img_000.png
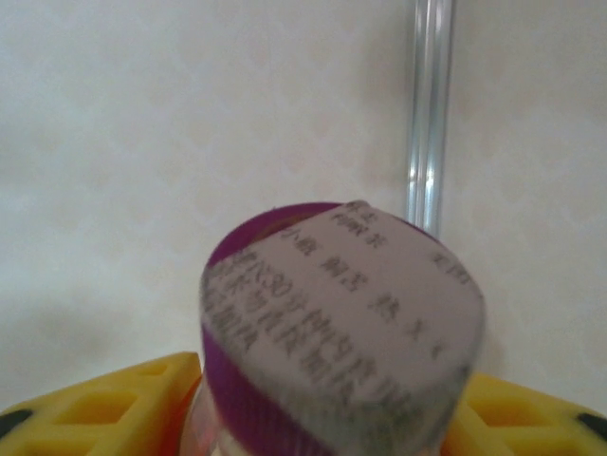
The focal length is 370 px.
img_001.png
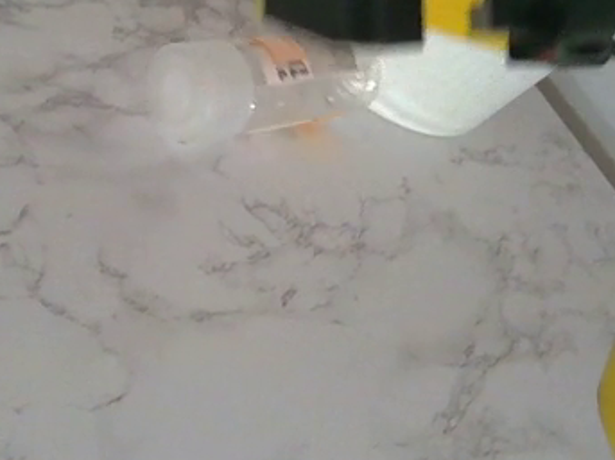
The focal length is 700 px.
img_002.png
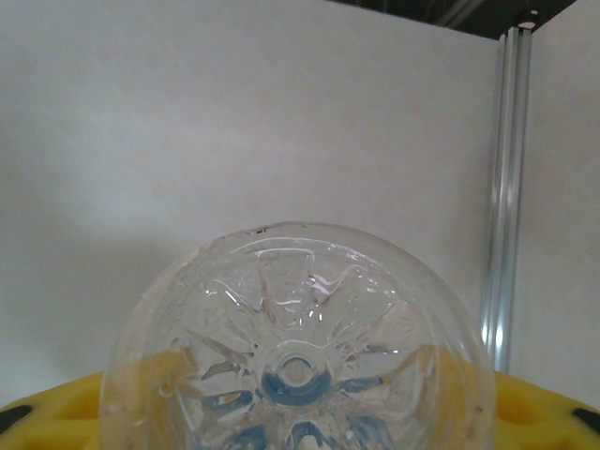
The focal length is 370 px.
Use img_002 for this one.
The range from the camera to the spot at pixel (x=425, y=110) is 56 centimetres.
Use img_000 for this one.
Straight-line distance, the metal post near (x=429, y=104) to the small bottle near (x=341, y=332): 42 centimetres.
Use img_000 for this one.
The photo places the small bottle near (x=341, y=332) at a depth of 6 centimetres.
